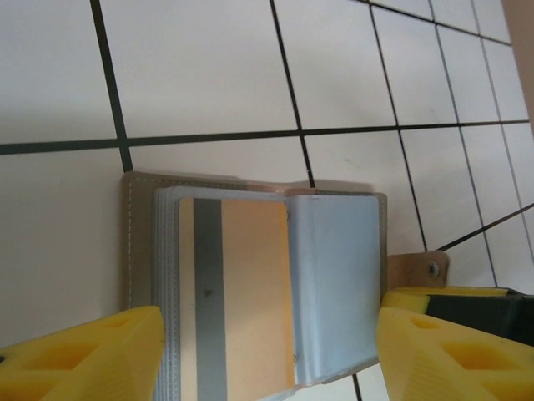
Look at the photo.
To avoid the card holder at [338, 268], does the gripper go right or left?
left

Someone wants to drag the card holder at [338, 268] to the orange card at [250, 292]. Do they drag it right or left in the picture?
left

Would a 7.7 centimeters advance along the gripper axis move the fingertips beyond the level of the orange card at [250, 292]? (yes/no)
Yes

Is a 4 centimeters forward movement of the gripper going to overshoot the card holder at [338, 268] with the fingertips? (yes/no)
No

